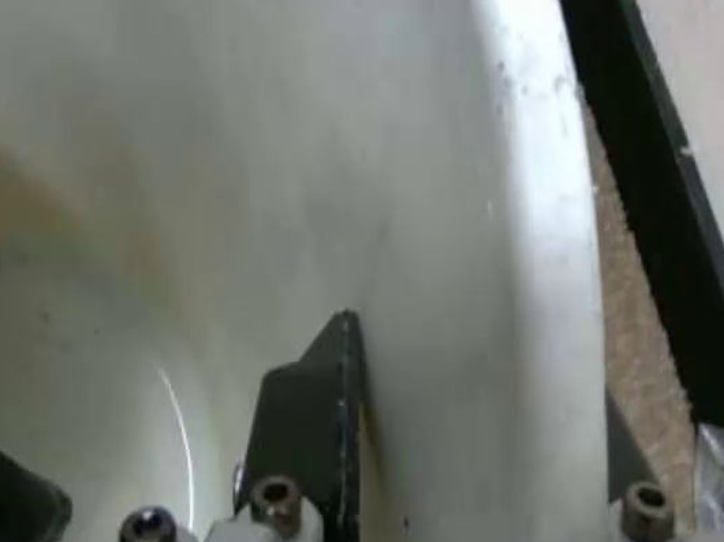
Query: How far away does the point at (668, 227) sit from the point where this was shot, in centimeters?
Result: 38.8 cm.
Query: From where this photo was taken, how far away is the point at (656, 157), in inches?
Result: 15.3 in.
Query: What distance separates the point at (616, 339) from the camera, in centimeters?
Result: 39.2 cm.
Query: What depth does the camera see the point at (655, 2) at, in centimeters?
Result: 37.5 cm.
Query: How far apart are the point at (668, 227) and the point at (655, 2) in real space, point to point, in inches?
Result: 3.8 in.
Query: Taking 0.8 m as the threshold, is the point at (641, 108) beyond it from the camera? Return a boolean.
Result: False
